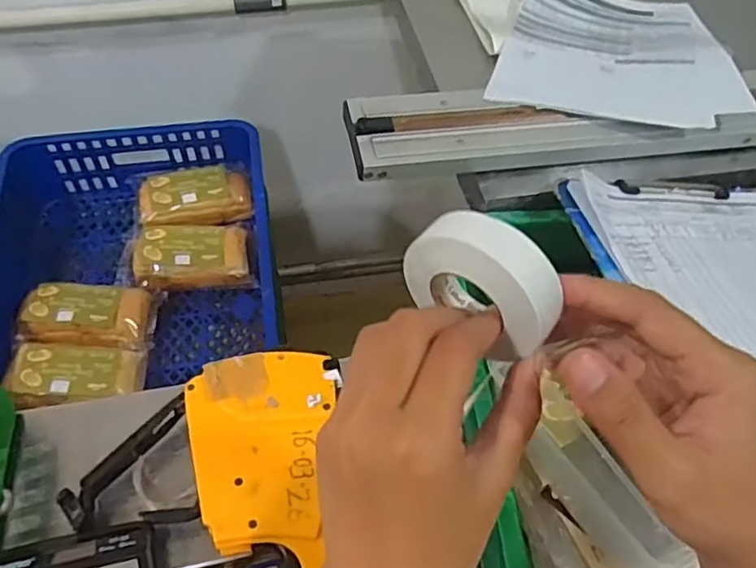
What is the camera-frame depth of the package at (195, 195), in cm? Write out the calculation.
Edge pixels: (138, 203), (251, 193)
Actual size across the line of sight ~ 20.1 cm
Apparent size = sqrt((251 - 138)**2 + (203 - 193)**2) = 113 px
Focal length ~ 630 px
Distance from the camera = focal length * actual size / apparent size = 630 * 20.1 / 113 = 112.1 cm
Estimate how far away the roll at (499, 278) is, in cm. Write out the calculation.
Edge pixels: (414, 239), (549, 336)
Actual size across the line of sight ~ 6.5 cm
Apparent size = sqrt((549 - 414)**2 + (336 - 239)**2) = 166 px
Distance from the camera = focal length * actual size / apparent size = 630 * 6.5 / 166 = 24.7 cm
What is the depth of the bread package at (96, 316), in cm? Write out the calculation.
Edge pixels: (19, 309), (155, 320)
Actual size across the line of sight ~ 20.9 cm
Apparent size = sqrt((155 - 19)**2 + (320 - 309)**2) = 136 px
Distance from the camera = focal length * actual size / apparent size = 630 * 20.9 / 136 = 96.8 cm
